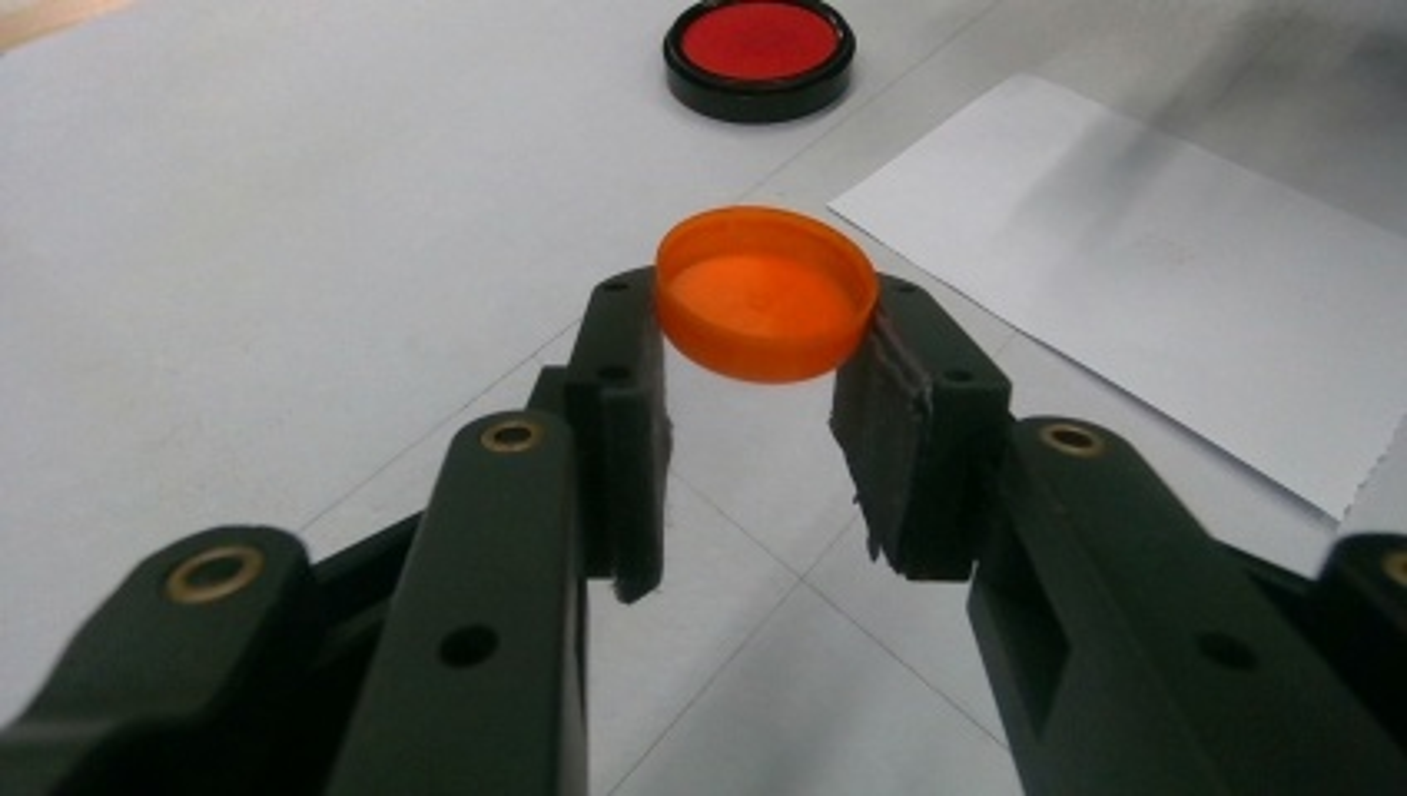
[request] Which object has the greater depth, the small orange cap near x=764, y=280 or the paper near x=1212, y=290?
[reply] The paper
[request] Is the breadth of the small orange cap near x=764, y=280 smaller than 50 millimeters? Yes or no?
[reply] Yes
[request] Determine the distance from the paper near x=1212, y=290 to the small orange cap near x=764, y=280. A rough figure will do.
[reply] About 0.15 meters
